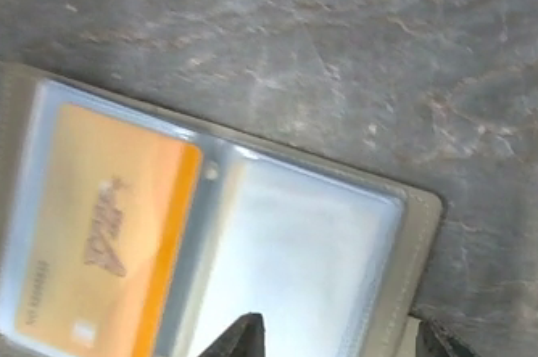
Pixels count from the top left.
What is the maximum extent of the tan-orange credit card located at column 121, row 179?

0.084 m

